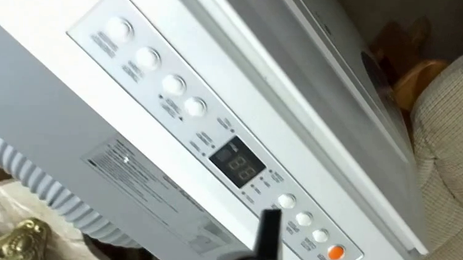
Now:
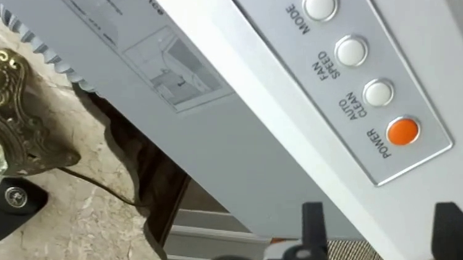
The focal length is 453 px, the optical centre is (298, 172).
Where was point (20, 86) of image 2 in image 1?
[43, 244]
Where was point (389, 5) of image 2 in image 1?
[318, 196]
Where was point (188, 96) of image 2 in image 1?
[211, 248]
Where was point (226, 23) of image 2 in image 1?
[241, 215]
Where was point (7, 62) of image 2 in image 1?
[33, 228]
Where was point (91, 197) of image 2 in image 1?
out of view
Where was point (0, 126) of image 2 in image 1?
out of view
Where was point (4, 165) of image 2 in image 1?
out of view
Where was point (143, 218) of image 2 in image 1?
out of view
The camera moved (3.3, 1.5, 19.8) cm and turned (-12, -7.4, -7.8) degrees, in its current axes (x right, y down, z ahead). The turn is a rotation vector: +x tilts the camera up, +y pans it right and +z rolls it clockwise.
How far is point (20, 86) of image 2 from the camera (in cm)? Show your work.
Match in image 1: (43, 244)
Lens distortion: small
Corrected for the turn = (43, 244) rotated by (12, 7.4, 7.8) degrees = (115, 118)
Parallax in x = 115 - 20 = 95 px
Pixels from centre = 115 - 298 = -183 px
Depth = (focal length * move right - pixels from centre * move ahead) / parallax = (453 * 3.3 - (-183) * 19.8) / 95 = (1494.9 - (-3623.4)) / 95 = 5118.3 / 95 = 53.9 cm
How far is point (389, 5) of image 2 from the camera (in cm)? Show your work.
Match in image 1: (318, 196)
Lens distortion: small
Corrected for the turn = (318, 196) rotated by (12, 7.4, 7.8) degrees = (381, 107)
Parallax in y = 107 - 5 = 102 px
Pixels from centre = 107 - 172 = -65 px
Depth = (focal length * move down - pixels from centre * move ahead) / parallax = (453 * 1.5 - (-65) * 19.8) / 102 = (679.5 - (-1287)) / 102 = 1966.5 / 102 = 19.3 cm
